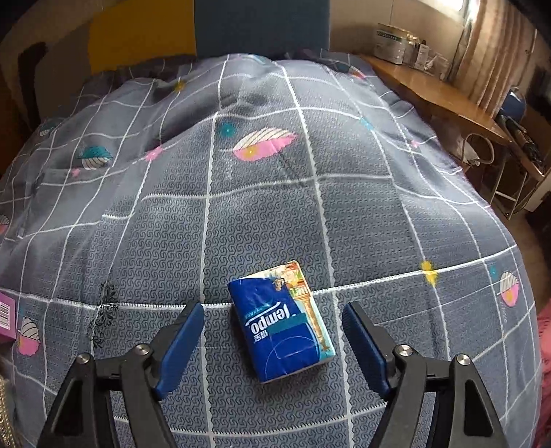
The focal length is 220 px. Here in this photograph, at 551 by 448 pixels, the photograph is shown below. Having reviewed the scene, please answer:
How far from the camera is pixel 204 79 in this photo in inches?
12.50

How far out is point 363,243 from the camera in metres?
0.18

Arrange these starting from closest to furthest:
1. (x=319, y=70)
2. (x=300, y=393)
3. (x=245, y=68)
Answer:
(x=300, y=393) < (x=245, y=68) < (x=319, y=70)

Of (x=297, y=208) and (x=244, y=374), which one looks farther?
(x=297, y=208)

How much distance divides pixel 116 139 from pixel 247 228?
13.48 inches

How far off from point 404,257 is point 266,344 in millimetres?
140

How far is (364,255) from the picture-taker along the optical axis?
0.18 metres

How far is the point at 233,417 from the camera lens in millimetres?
114

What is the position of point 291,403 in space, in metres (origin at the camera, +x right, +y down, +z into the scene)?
(0.012, 0.128, 0.122)

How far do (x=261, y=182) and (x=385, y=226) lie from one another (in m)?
0.12

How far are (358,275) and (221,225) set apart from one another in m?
0.12

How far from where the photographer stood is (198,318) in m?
0.11

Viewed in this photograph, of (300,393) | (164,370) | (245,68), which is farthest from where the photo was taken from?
(245,68)

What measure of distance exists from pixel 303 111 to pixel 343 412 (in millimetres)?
303

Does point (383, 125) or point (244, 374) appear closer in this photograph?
point (244, 374)

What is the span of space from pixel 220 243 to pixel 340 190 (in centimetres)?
11.9

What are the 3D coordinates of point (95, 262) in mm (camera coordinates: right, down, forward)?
(-186, 35, 173)

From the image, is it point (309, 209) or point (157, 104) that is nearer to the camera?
point (309, 209)

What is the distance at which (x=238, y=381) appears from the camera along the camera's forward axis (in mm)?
131

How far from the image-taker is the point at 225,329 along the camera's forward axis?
0.15 metres

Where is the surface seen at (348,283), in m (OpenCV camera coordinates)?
(0.059, 0.047, 0.170)

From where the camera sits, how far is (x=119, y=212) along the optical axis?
0.21 m

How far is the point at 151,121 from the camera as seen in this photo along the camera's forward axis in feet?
1.09
